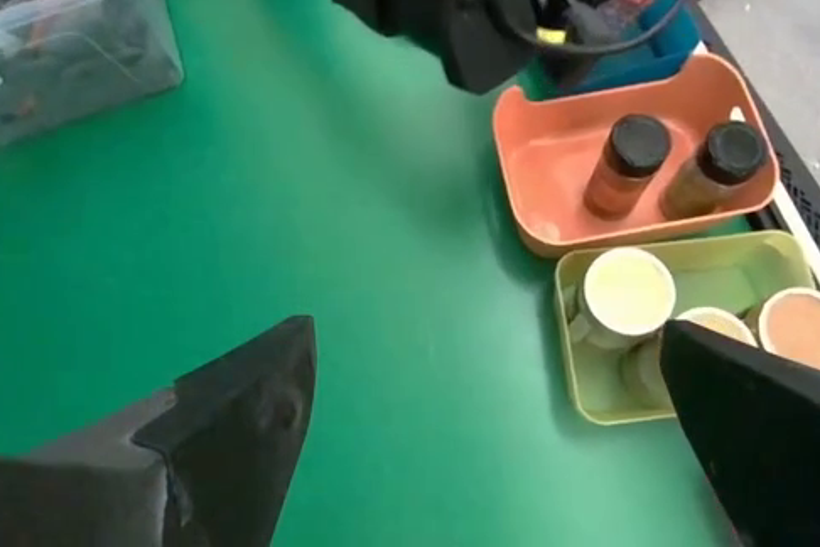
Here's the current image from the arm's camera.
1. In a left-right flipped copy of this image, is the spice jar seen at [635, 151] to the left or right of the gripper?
left
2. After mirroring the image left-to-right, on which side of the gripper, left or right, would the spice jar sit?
left
